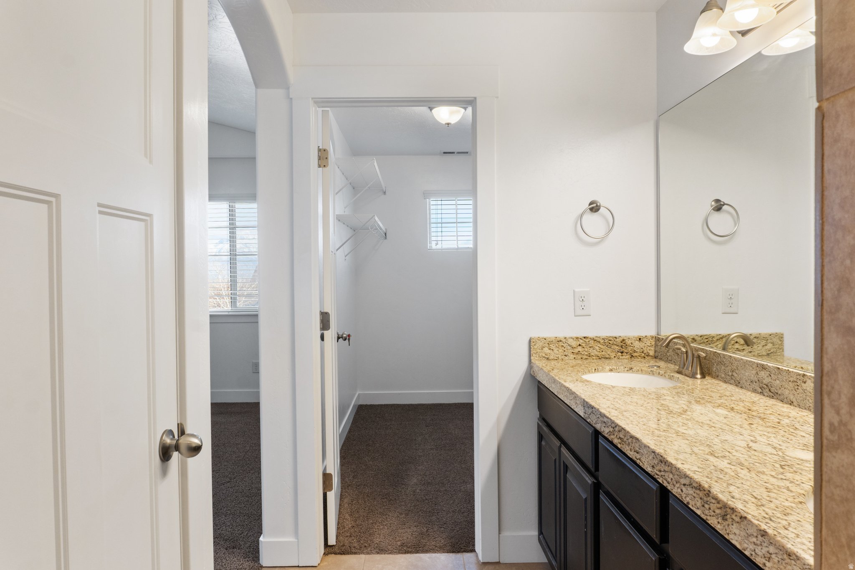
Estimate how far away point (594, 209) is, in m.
2.47
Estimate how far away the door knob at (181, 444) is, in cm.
120.2
